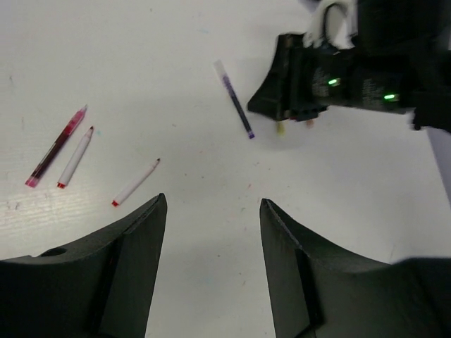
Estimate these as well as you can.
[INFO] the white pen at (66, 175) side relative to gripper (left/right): Left
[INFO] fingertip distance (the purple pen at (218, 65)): 15 inches
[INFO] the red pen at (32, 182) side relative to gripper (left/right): Left
